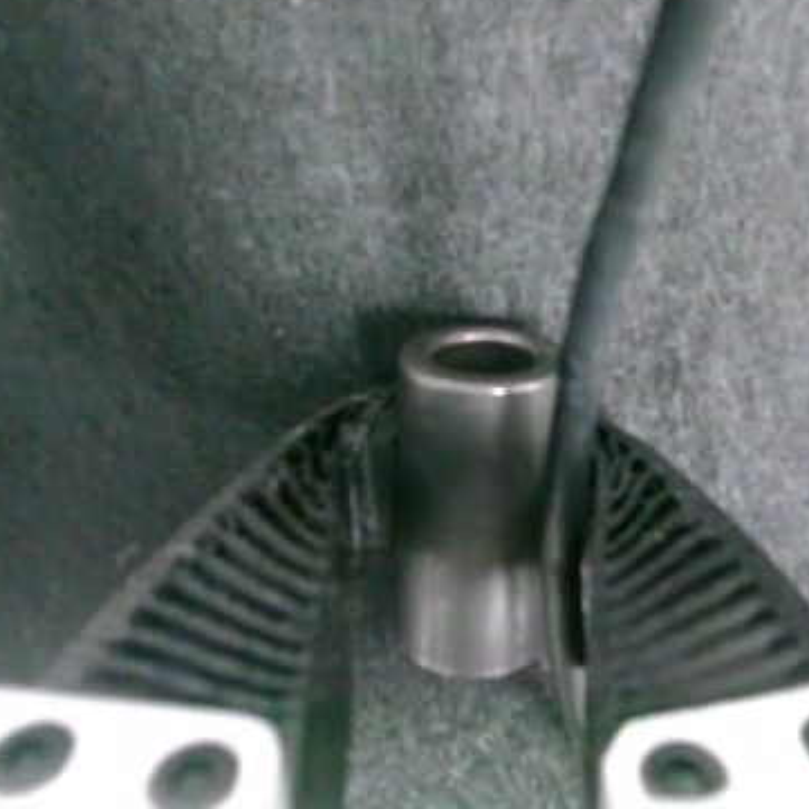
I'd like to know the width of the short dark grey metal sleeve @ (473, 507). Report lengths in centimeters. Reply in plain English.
Measured across, the short dark grey metal sleeve @ (473, 507) comes to 1.7 cm.

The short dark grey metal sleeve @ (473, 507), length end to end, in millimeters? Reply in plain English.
Physically, the short dark grey metal sleeve @ (473, 507) is about 40 mm in length.

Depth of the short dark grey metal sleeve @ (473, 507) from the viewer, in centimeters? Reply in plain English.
The camera sees the short dark grey metal sleeve @ (473, 507) at a depth of 11.2 cm.

